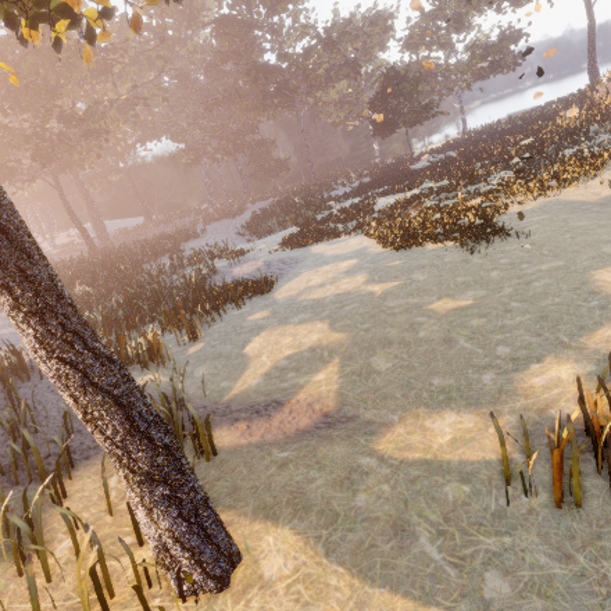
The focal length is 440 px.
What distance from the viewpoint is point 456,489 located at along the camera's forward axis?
5.95 m

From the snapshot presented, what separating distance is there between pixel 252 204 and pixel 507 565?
6221 centimetres

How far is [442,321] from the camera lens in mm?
10561

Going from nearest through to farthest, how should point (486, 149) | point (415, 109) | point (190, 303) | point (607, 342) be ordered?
point (607, 342) < point (190, 303) < point (486, 149) < point (415, 109)

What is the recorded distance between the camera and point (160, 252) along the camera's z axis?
37576 mm

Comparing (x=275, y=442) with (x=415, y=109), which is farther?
(x=415, y=109)

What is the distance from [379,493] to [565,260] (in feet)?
29.2

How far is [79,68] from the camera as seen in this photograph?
138ft

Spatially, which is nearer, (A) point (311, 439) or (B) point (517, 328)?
(A) point (311, 439)

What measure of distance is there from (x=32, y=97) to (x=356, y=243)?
3236 cm

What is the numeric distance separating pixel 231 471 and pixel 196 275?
1465cm

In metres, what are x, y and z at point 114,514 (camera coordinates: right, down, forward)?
(-2.81, 3.06, 6.53)

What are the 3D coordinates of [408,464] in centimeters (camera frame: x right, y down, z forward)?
(152, 233, 660)

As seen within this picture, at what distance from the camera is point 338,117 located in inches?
2655

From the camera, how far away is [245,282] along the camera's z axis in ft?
61.3

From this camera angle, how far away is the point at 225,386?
1053cm

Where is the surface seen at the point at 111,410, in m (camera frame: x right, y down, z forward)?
(-1.99, 1.07, 4.55)

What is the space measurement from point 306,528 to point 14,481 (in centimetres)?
533

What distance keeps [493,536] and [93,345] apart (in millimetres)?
4903

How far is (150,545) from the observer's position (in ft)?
16.2

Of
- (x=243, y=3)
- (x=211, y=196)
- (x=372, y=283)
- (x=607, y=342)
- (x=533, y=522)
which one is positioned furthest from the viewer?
(x=211, y=196)

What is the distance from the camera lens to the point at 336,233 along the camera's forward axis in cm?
2306

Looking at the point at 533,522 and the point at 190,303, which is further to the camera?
the point at 190,303
